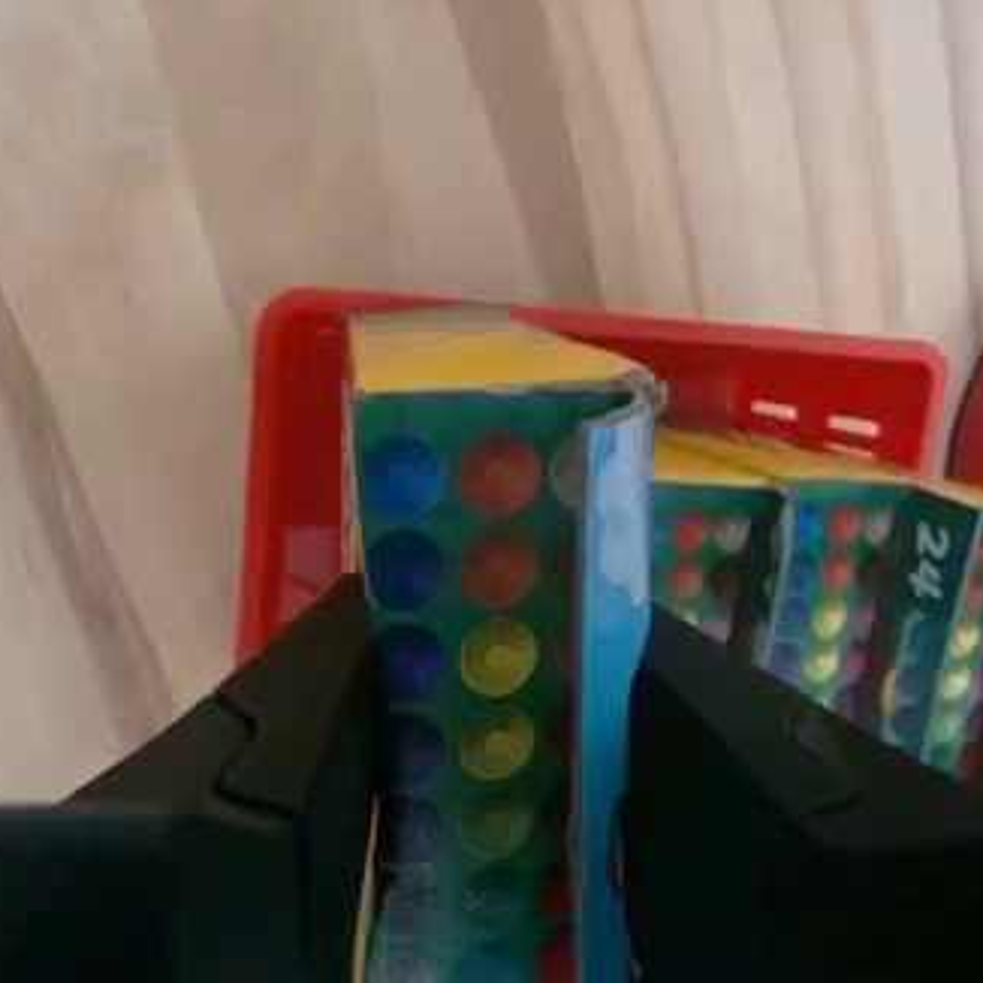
Operator: Do you know how far the fingertips are from the red basket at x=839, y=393? No need to be exact.
Robot: Roughly 14 centimeters.
